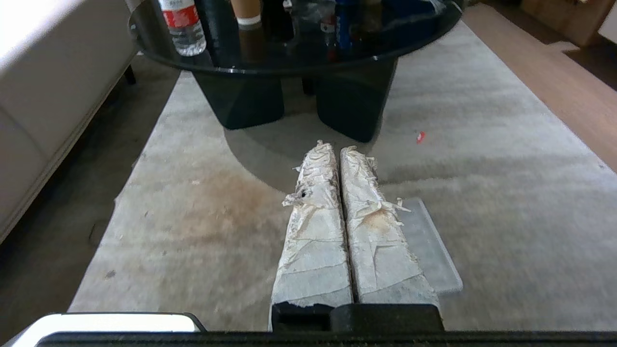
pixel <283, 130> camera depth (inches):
46.0
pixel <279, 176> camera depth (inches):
39.7
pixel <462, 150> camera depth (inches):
40.7
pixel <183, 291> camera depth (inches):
30.0
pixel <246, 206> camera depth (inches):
36.6
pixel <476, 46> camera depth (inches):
60.2
